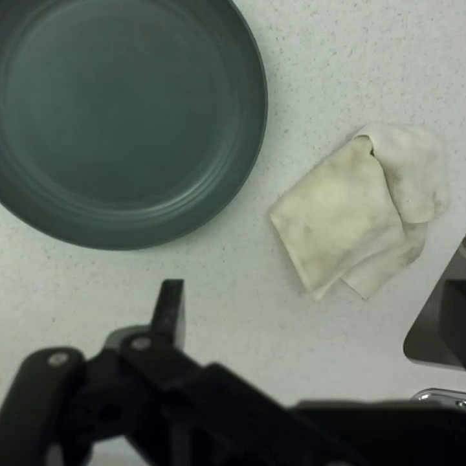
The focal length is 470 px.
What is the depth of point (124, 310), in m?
0.524
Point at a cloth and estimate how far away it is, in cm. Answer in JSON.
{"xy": [353, 214], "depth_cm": 46.4}
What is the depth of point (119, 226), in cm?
45.0
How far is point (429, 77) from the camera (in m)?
0.450
